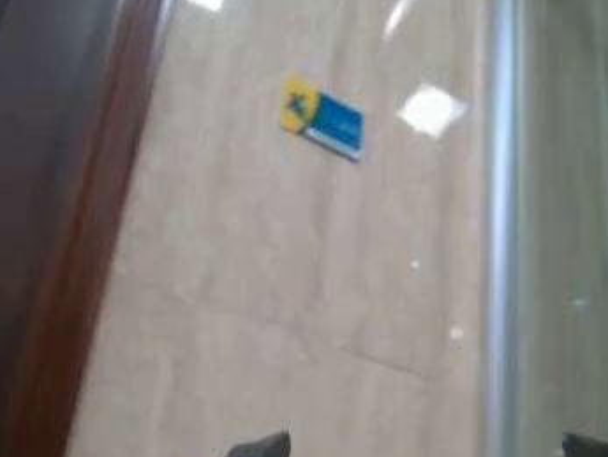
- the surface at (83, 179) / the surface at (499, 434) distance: 0.566 metres
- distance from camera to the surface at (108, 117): 0.692 metres
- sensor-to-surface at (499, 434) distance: 0.743 metres
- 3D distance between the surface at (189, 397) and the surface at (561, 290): 0.483 metres
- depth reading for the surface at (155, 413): 0.632 metres
